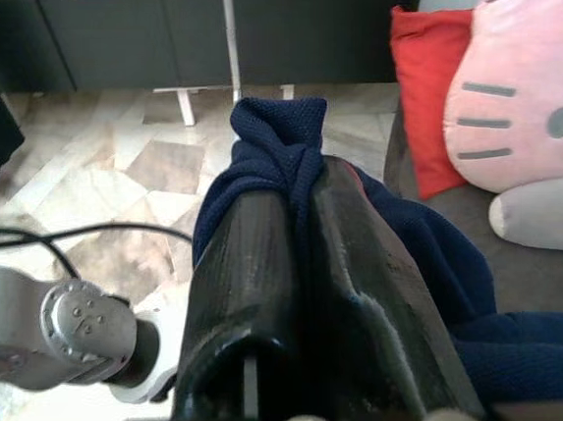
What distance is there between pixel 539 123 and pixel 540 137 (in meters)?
0.019

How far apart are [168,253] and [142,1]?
24.31 inches

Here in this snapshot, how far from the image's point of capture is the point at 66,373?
0.814 ft

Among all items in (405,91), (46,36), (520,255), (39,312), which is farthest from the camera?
(46,36)

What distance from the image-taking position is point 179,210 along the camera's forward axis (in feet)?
3.422

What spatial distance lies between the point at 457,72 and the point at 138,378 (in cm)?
56.8

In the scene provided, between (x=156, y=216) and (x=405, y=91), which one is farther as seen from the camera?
(x=156, y=216)

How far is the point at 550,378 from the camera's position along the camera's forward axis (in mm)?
76

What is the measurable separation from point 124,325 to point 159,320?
35 mm

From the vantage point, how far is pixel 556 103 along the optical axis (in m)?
0.499

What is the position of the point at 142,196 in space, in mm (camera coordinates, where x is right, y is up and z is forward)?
(-378, 38, 1074)

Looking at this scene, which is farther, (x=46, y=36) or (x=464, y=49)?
(x=46, y=36)

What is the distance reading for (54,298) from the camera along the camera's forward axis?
245 mm

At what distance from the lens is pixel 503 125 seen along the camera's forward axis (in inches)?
20.90

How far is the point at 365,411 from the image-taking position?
2.59 inches

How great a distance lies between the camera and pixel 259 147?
0.286ft

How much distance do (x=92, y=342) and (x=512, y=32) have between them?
0.592m

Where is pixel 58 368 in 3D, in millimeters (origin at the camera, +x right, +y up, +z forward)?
(-137, -97, 243)

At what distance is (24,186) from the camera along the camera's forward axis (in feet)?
3.667

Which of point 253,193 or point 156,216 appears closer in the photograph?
point 253,193

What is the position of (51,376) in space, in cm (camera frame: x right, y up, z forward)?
(-14.3, -10.3, 24.5)

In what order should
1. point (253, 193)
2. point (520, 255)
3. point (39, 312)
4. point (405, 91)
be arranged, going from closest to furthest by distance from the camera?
point (253, 193) → point (39, 312) → point (520, 255) → point (405, 91)
